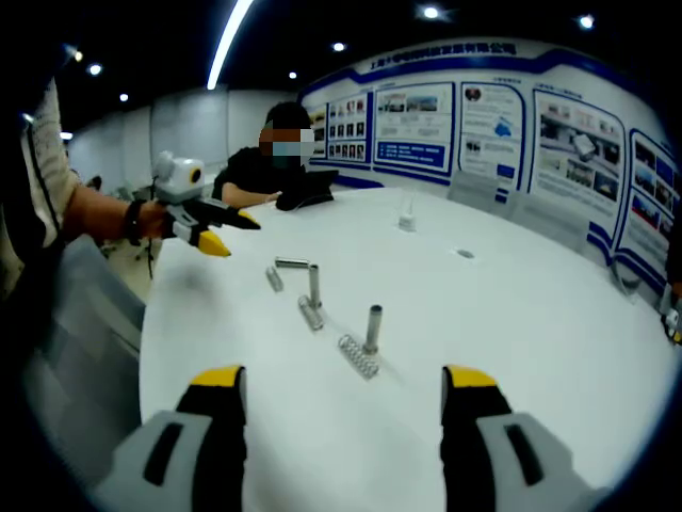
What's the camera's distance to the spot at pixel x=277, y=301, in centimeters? 29.2 centimeters
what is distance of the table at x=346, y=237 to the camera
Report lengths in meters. 0.497 meters
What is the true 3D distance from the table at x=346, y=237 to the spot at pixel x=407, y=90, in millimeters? 2564 millimeters
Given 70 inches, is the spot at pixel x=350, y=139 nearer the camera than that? Nope
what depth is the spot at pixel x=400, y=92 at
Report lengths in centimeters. 205.6 centimeters
